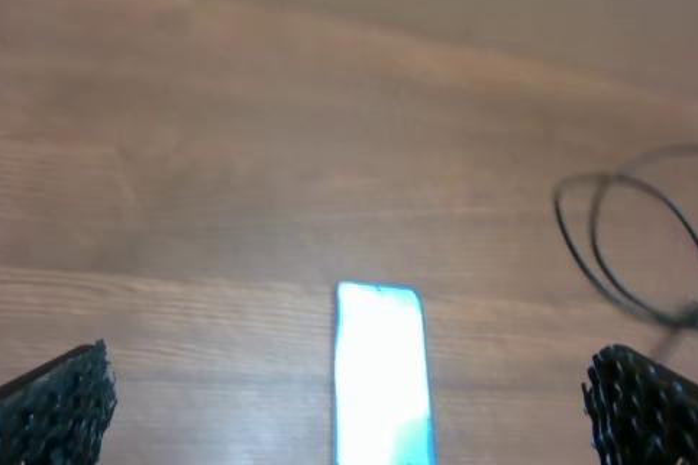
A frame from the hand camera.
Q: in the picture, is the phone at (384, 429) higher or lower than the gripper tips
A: lower
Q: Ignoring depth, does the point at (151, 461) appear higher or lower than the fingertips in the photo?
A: lower
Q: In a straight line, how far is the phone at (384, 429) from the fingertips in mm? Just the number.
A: 300
